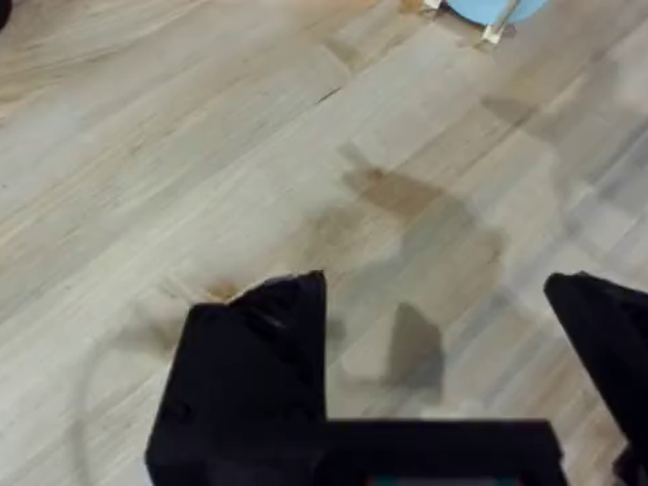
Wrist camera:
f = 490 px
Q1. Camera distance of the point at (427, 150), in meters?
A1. about 0.461 m

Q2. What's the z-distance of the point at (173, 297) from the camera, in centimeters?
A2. about 38.8 cm

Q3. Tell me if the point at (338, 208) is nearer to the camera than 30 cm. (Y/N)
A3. N

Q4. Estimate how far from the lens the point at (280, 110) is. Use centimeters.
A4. about 44.3 cm

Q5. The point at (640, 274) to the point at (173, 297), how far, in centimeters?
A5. about 43.2 cm

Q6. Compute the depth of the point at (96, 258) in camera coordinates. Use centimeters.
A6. about 38.4 cm

